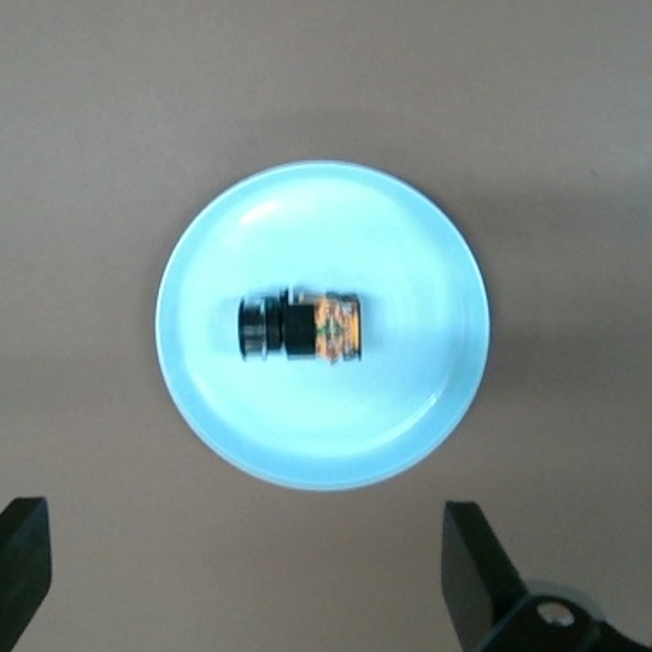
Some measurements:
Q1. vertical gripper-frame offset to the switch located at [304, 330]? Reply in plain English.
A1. Offset is 0.8in up.

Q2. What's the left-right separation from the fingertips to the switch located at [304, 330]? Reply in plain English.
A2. From here, 0.7in right.

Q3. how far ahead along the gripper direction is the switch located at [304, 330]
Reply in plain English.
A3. The switch located at [304, 330] is 7.8in ahead.

